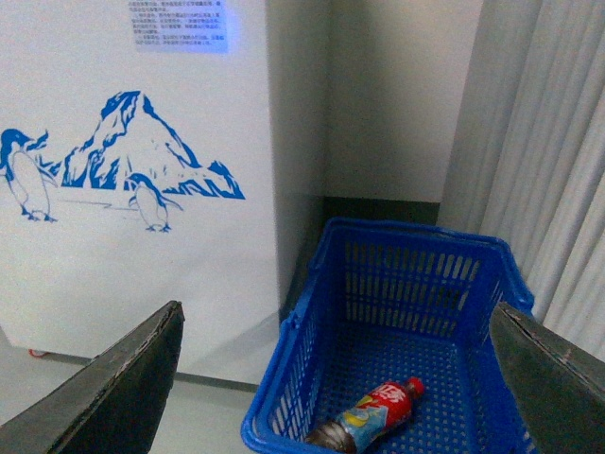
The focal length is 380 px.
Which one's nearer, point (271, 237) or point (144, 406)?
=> Point (144, 406)
